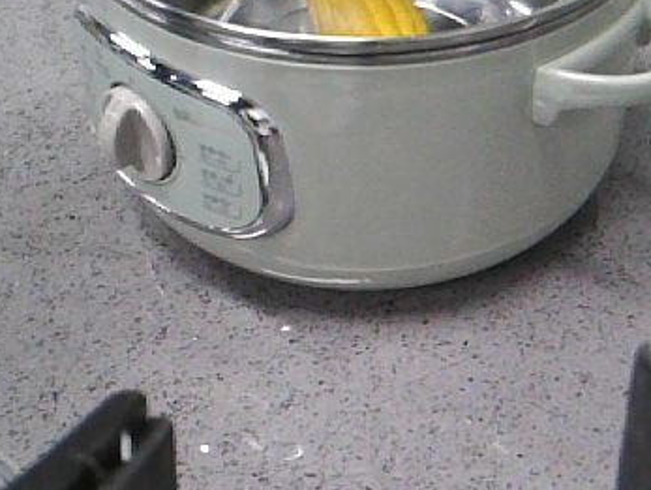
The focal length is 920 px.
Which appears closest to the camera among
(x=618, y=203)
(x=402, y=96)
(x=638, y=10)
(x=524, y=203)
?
(x=402, y=96)

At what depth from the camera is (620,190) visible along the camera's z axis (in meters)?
0.45

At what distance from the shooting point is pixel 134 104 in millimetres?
346

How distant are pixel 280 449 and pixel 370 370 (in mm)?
50

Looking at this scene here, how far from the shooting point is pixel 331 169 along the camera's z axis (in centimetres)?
33.1

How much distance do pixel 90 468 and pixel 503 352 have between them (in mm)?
307

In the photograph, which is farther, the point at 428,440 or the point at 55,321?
the point at 55,321

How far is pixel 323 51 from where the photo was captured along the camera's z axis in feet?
0.99

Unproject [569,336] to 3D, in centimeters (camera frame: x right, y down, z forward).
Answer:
(10.3, 3.9, 38.9)

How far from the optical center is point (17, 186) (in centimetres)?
46.8

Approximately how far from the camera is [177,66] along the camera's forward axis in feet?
1.08

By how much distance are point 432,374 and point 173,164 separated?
134mm

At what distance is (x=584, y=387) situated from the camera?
371 millimetres

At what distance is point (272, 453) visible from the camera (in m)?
0.36

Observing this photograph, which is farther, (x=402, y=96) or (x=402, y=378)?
(x=402, y=378)

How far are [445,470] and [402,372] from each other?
46mm

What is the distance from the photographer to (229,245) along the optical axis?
1.231 ft

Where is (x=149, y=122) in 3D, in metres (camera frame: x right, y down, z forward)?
(-0.065, -0.045, 0.344)

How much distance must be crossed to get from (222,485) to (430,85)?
16.5 centimetres

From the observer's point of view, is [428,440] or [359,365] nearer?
[428,440]

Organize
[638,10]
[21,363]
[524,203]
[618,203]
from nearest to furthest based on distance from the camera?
[638,10]
[524,203]
[21,363]
[618,203]

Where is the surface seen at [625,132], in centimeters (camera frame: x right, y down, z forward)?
(15.8, -5.9, 47.8)

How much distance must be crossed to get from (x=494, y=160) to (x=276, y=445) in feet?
0.45
